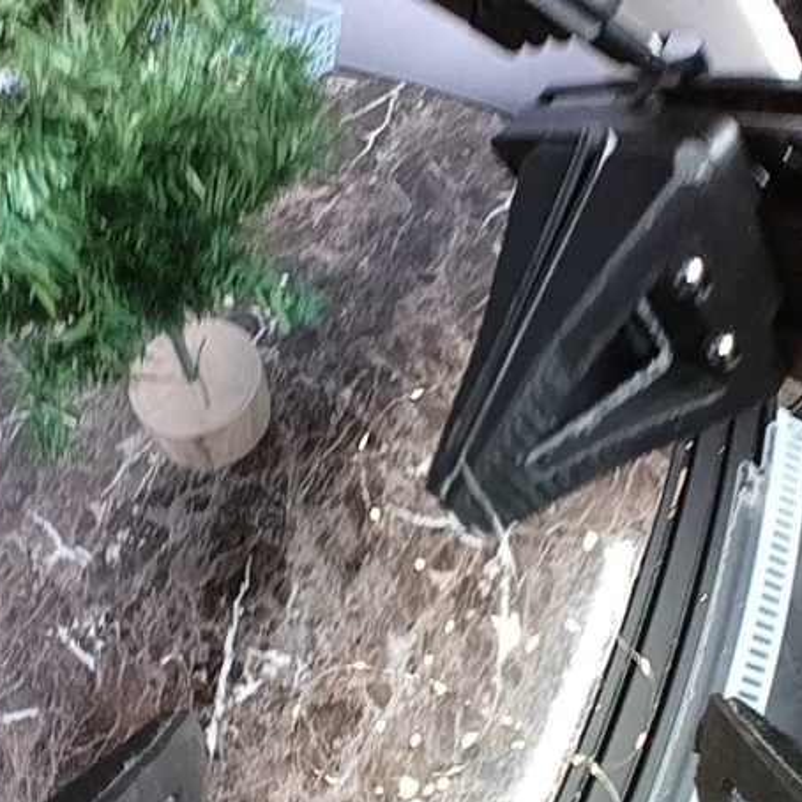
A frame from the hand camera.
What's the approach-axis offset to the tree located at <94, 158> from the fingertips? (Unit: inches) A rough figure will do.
Close to 5 in.
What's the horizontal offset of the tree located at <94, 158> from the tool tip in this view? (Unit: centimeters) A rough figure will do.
That's 11 cm left.
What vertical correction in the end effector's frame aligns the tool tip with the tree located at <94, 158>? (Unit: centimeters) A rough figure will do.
Go 10 cm up.
